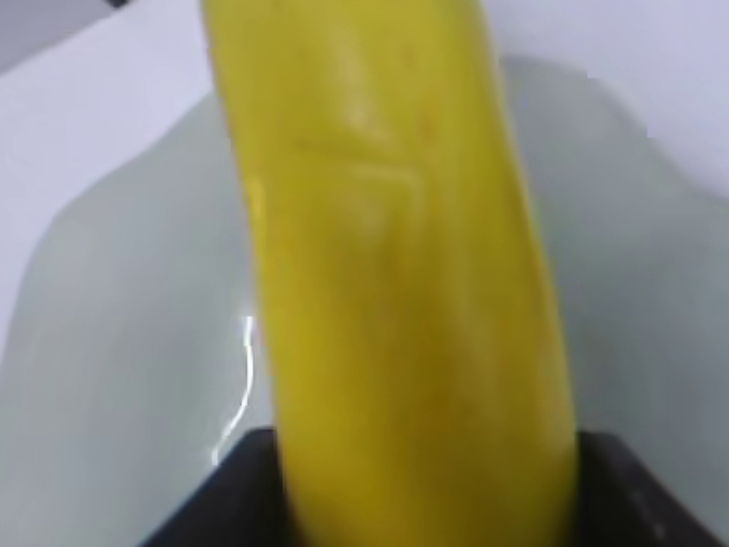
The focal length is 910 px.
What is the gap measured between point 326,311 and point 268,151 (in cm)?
2.0

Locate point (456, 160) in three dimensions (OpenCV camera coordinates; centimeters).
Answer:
(1.0, -1.2, 9.9)

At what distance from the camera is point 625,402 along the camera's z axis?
261 millimetres

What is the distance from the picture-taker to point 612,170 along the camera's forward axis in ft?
0.727

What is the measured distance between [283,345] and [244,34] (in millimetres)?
37

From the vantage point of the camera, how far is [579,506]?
106 millimetres

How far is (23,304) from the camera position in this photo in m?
0.247

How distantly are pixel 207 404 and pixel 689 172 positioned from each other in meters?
0.162

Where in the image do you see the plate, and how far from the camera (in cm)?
(709, 380), 23.3 cm

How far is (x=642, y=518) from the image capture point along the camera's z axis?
3.64 inches

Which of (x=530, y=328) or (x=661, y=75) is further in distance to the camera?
(x=661, y=75)

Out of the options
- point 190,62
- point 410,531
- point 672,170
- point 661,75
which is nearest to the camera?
point 410,531

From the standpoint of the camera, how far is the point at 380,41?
0.328ft

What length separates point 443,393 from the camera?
95 mm

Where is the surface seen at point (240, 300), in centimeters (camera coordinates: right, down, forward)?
(-3.7, 0.8, 27.8)

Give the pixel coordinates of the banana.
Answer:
[391,268]

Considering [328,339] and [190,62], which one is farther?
[190,62]

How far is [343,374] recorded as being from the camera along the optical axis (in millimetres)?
97

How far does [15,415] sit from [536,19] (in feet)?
0.616
